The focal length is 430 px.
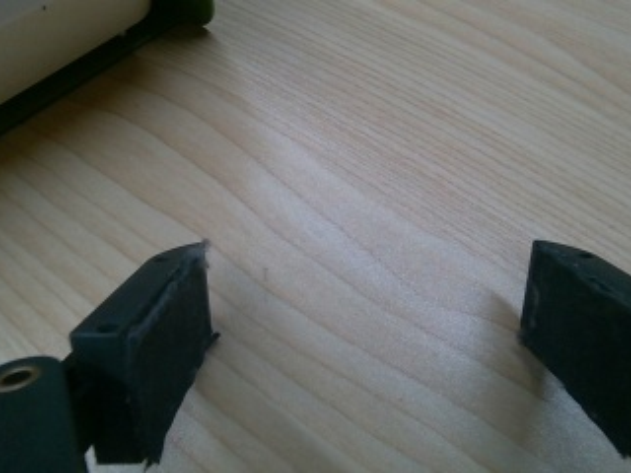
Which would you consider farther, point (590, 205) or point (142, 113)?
point (142, 113)

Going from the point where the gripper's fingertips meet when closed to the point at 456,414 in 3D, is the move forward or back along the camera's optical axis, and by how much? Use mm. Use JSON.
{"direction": "back", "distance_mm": 18}

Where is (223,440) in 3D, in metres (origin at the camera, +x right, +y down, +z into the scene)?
(-0.020, 0.044, 0.093)

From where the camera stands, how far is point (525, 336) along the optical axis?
0.328 ft

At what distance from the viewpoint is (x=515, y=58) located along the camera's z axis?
0.150 metres

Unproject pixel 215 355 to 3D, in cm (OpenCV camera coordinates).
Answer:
(-2.3, 2.8, 10.2)

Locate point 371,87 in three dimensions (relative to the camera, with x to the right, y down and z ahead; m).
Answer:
(0.019, -0.050, 0.144)

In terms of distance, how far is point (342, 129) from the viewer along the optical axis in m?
0.135

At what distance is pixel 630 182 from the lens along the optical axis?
0.404ft

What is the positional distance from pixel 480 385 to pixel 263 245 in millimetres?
64

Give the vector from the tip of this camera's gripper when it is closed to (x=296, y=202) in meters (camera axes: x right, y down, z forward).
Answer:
(-0.018, -0.016, 0.010)

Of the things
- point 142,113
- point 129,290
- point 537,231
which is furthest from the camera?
point 142,113

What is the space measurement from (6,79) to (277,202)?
0.280ft

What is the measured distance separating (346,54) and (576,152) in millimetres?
83

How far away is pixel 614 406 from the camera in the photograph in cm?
6.4

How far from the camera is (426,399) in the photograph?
96mm

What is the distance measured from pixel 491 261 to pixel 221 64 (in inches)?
4.39

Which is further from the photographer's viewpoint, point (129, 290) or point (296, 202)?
point (296, 202)

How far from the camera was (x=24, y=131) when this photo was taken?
138mm

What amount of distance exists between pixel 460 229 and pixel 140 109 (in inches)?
4.23

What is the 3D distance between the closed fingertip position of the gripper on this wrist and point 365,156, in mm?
35

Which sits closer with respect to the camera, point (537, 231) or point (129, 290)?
point (129, 290)

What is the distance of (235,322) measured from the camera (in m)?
0.106

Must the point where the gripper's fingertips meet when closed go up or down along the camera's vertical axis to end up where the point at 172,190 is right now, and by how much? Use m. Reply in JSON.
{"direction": "up", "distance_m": 0.020}

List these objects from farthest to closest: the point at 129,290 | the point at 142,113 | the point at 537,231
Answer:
the point at 142,113 > the point at 537,231 > the point at 129,290

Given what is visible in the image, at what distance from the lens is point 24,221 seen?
12.1 cm

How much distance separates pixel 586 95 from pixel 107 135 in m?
0.157
